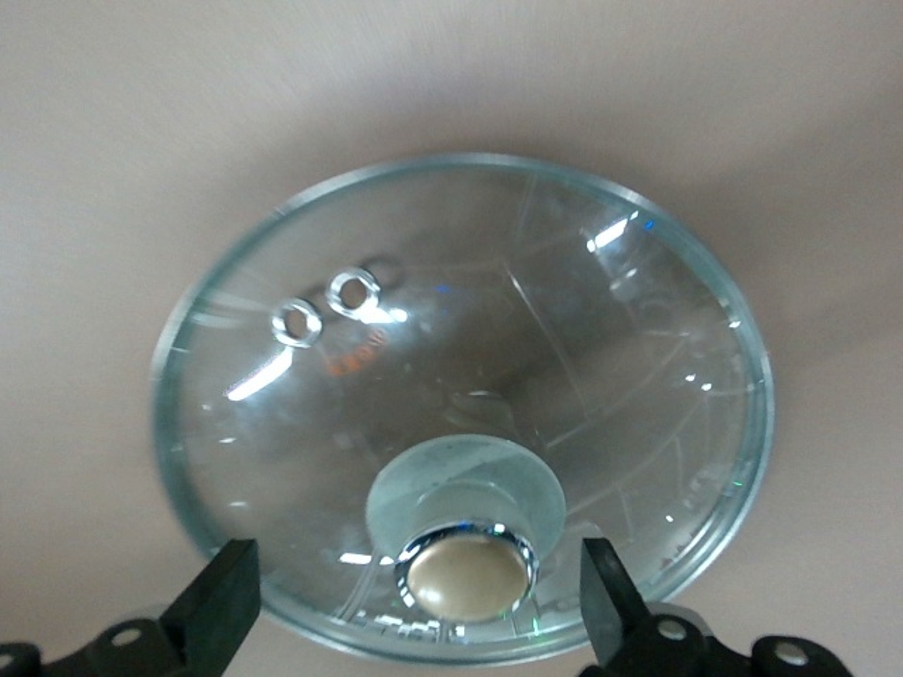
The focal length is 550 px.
Q1. how far is the lid at (x=502, y=309) in front of gripper along the direction its pointing
Report lengths in inches. Leave out the unit.
A1. 1.2

Q2. Sideways move to line up with the lid at (x=502, y=309), please. Report lengths in inches. Leave out the unit. Positive means right.
A2. 1.0

